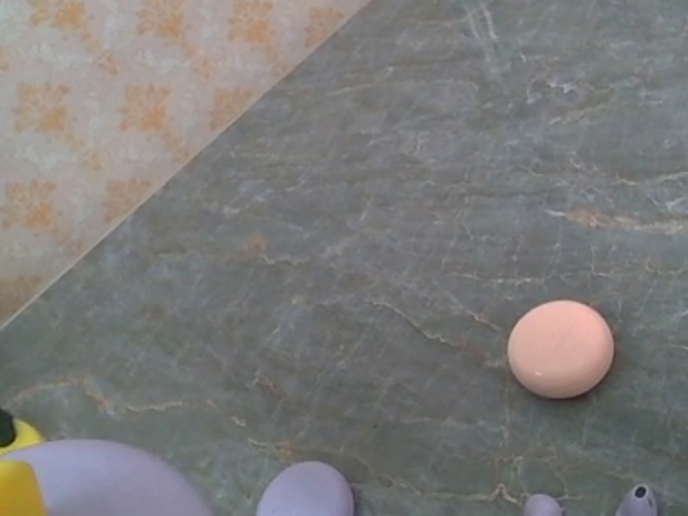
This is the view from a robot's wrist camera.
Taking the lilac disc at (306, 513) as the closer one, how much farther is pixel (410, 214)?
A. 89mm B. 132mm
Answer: B. 132mm
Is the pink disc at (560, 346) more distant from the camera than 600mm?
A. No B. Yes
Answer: A. No
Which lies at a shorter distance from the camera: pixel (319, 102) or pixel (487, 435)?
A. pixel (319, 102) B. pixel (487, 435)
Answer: B. pixel (487, 435)
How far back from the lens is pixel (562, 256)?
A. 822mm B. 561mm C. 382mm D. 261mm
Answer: C. 382mm
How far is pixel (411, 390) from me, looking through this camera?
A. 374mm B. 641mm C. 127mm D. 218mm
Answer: A. 374mm
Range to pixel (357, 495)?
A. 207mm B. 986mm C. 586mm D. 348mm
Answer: D. 348mm
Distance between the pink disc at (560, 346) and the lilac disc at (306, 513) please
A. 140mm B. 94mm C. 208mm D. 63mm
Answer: A. 140mm
